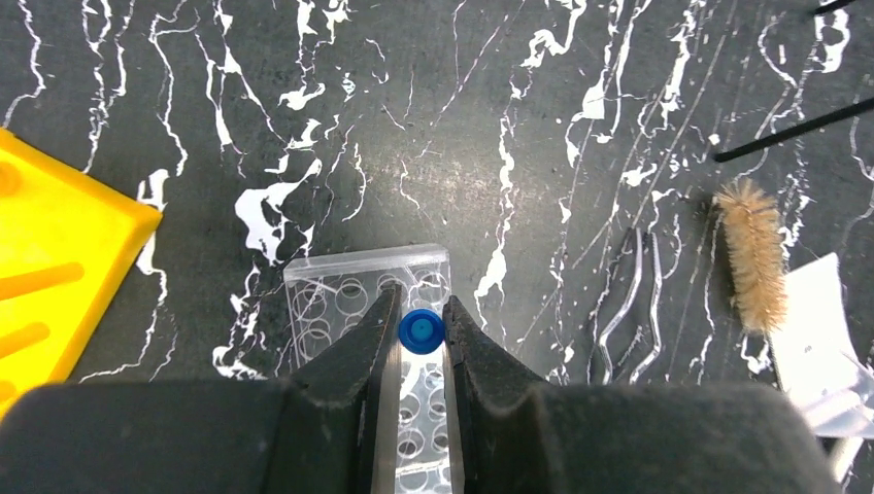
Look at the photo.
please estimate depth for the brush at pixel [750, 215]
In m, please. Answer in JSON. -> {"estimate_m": 0.247}
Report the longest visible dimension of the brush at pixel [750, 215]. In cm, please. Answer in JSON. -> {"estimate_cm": 9.4}
